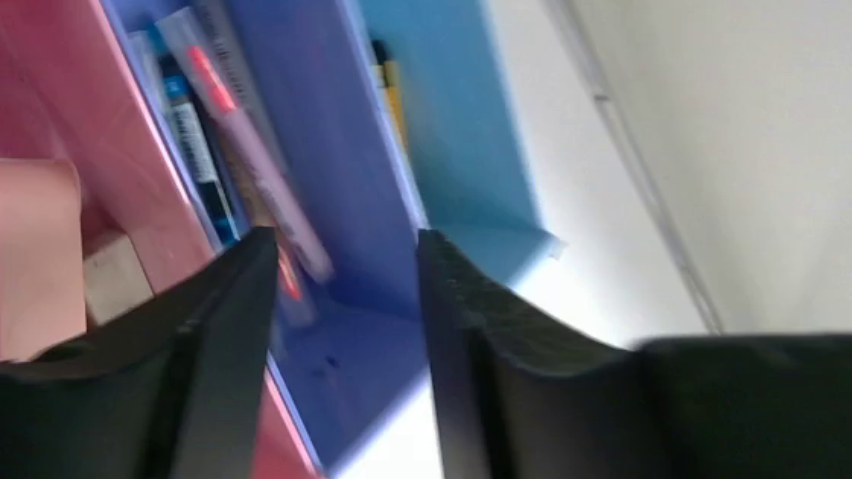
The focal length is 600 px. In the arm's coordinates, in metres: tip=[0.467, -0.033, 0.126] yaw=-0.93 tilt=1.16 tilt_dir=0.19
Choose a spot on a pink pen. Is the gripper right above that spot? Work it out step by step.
Pink pen: pixel (232, 117)
Spot straight below the gripper: (159, 235)
Gap right in the image ≈ 0.018 m
Gap up in the image ≈ 0.044 m
Image right, in the arm's axes = (cos(yaw), sin(yaw)) = (cos(-0.93), sin(-0.93)) = (0.598, -0.802)
Image up, in the arm's axes = (-sin(yaw), cos(yaw)) = (0.802, 0.598)
Move = gap right * image right + gap up * image up = 0.018 * (0.598, -0.802) + 0.044 * (0.802, 0.598) = (0.046, 0.012) m
New position = tip + move = (0.467, -0.033) + (0.046, 0.012) = (0.513, -0.021) m
Length of the move = sqrt(0.046^2 + 0.012^2) = 0.048 m
Lined up (within 0.02 m)? 0.048 >= 0.02, so no
